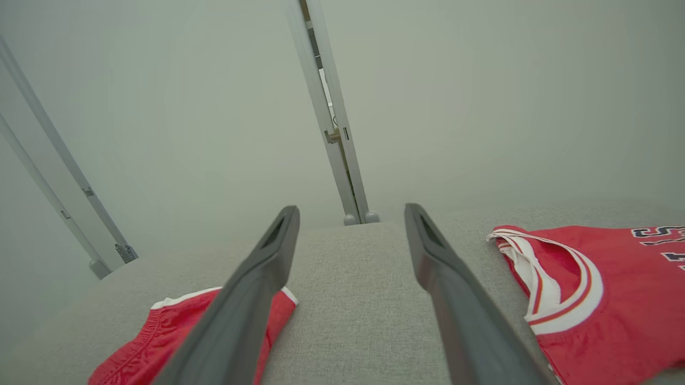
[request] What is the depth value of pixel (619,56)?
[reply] around 51.2 cm
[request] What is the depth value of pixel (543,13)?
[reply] around 51.4 cm
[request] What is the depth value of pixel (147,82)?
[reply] around 76.6 cm
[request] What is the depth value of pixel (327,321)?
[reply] around 29.4 cm
